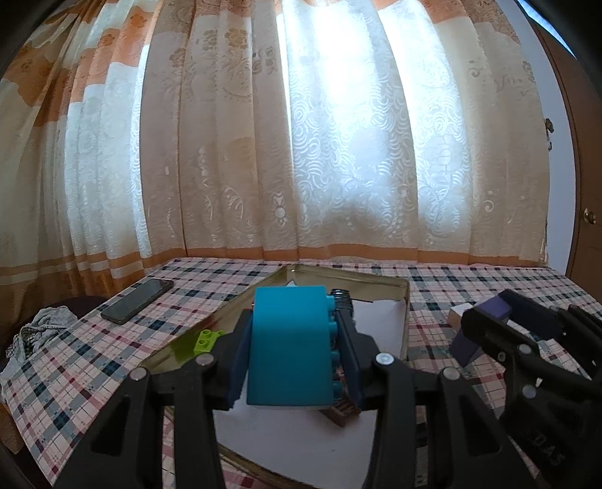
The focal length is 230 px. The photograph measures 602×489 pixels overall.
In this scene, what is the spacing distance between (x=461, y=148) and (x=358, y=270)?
362mm

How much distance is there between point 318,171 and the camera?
1.485ft

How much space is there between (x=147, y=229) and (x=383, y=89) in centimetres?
67.3

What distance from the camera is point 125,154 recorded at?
480 millimetres

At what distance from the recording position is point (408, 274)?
435 millimetres

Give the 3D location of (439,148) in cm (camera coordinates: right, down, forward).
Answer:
(30.8, -23.0, 37.6)

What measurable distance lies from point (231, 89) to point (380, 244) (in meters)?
0.501

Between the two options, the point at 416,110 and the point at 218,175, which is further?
the point at 218,175

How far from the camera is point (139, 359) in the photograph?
0.708ft

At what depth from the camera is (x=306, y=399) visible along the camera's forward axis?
0.277 ft

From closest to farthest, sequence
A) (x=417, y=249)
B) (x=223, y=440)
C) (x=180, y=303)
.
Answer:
(x=223, y=440), (x=180, y=303), (x=417, y=249)

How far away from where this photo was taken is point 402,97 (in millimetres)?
345

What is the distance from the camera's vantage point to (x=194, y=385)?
61 mm

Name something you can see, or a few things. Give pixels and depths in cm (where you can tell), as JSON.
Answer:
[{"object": "lime green brick", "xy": [205, 338], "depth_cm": 19.7}, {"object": "turquoise block", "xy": [289, 345], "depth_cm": 10.0}, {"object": "gold tin tray", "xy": [404, 296]}, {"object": "phone", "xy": [138, 301], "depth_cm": 33.6}]

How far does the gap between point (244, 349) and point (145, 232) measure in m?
0.609

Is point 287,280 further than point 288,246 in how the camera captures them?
No

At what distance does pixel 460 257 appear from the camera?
453mm

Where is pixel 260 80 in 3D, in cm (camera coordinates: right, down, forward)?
(-7.3, -38.0, 38.4)
